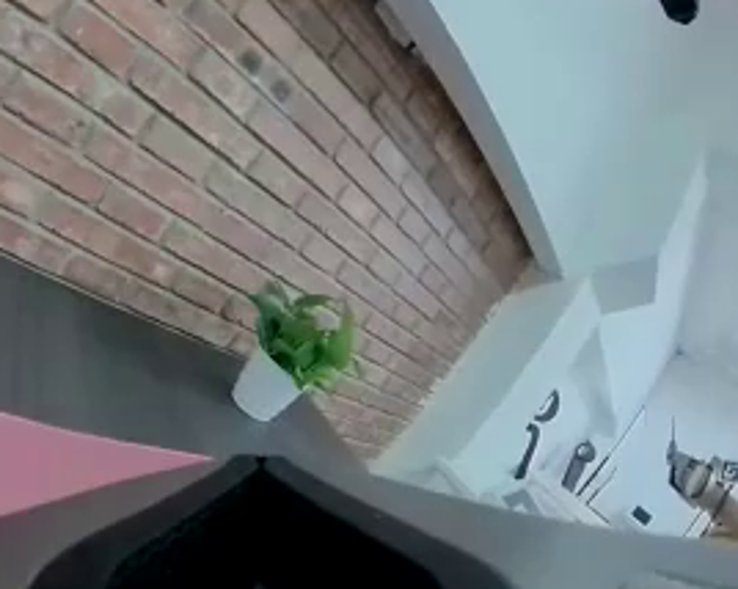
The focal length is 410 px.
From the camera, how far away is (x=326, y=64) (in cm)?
63.4

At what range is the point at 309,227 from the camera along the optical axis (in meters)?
0.768

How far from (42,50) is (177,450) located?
1.706 ft

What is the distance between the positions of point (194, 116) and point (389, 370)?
0.862 meters

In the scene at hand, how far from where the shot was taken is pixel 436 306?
118.8 cm

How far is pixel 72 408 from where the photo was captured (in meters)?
0.328

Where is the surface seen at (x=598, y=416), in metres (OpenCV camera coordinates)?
(1.946, 1.019, 3.418)

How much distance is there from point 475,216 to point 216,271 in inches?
28.10

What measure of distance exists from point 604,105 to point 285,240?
0.941 metres

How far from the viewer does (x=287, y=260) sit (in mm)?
770

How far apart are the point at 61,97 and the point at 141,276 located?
0.301 m

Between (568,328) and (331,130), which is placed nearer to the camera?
(331,130)

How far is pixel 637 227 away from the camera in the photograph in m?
1.300

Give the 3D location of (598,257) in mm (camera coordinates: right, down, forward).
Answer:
(743, -108, 1323)

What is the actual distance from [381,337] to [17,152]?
2.928ft

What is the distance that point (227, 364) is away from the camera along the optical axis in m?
0.718

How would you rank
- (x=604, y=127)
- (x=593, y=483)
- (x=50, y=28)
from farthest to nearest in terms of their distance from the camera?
(x=593, y=483) → (x=604, y=127) → (x=50, y=28)

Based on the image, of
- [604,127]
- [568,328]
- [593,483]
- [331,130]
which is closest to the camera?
[331,130]

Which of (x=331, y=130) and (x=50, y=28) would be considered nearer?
(x=50, y=28)

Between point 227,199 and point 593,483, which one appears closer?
point 227,199

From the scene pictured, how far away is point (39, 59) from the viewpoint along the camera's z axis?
35.8cm

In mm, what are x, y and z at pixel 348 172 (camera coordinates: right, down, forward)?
(-34, -231, 769)

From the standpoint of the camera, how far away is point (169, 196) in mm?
561
